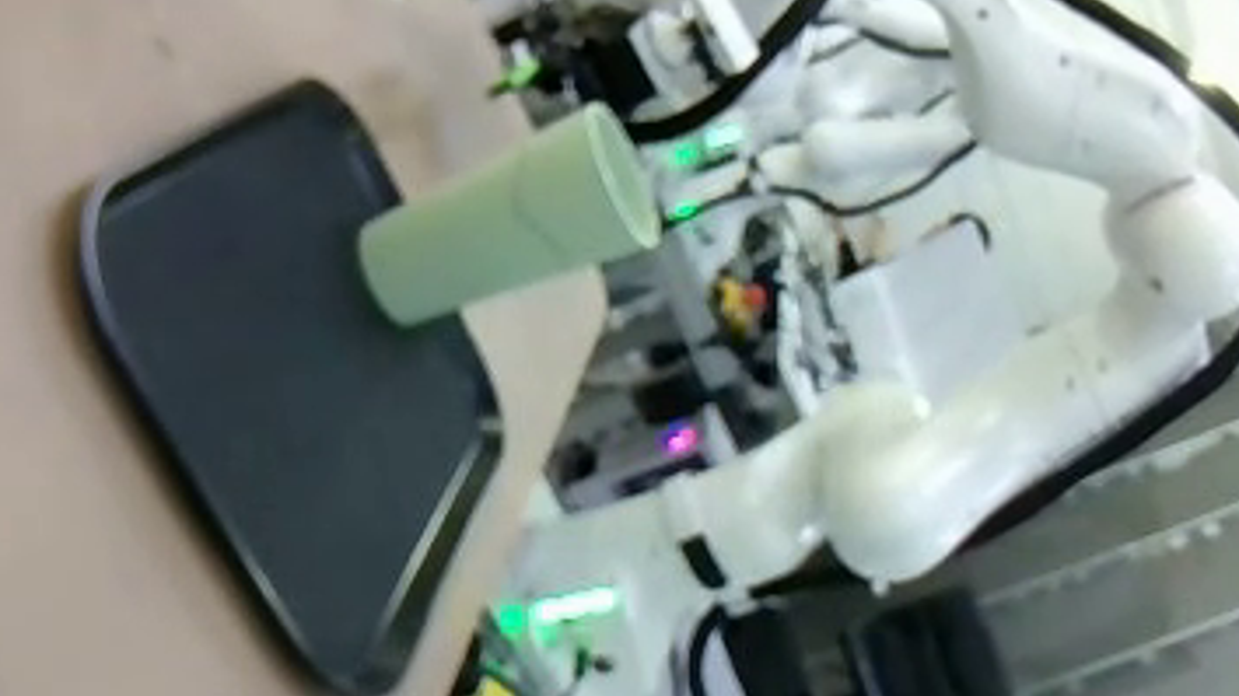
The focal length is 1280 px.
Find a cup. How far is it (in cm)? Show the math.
Pixel: (554, 208)
Endpoints: (361, 263), (643, 169)
Apparent size = √((643 − 361)² + (263 − 169)²) = 297 px
Physical size ≈ 17.2 cm
Depth = focal length × physical size ÷ apparent size = 1280 × 17.2 ÷ 297 = 74.1 cm
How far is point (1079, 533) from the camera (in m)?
4.09
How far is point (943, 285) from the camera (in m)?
2.66
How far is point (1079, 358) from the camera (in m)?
0.96
